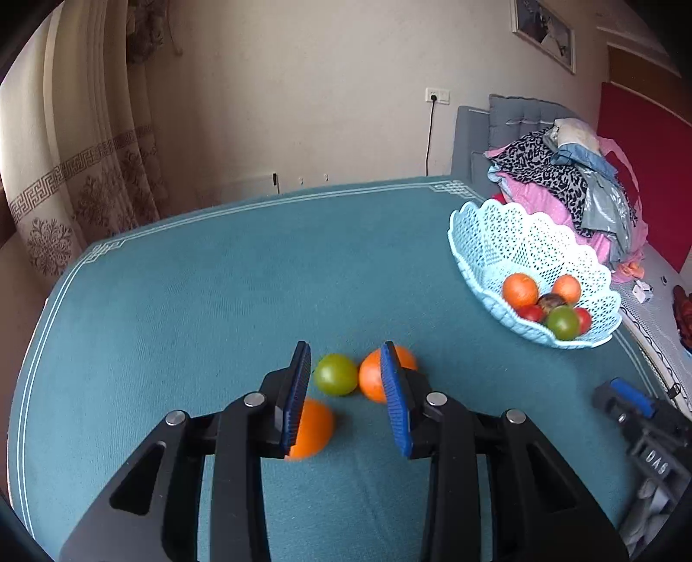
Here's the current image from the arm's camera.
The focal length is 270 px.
- Does the big orange at column 315, row 428 fall short of being as far from the camera as the smaller orange at column 568, row 287?
- Yes
- Sorting the green tomato at column 335, row 375 and the smaller orange at column 568, row 287 by pixel x in descending order, which comes first, the smaller orange at column 568, row 287 or the green tomato at column 335, row 375?
- The smaller orange
- If the smaller orange at column 568, row 287 slid steadily rightward across the picture while the green tomato at column 335, row 375 stayed put, would their side-to-side gap shrink at first?
- No
- If you convert top-origin pixel y to y-up coordinates using y' = height - y, which has the smaller y', the green tomato at column 335, row 375 or the smaller orange at column 568, row 287?
- The green tomato
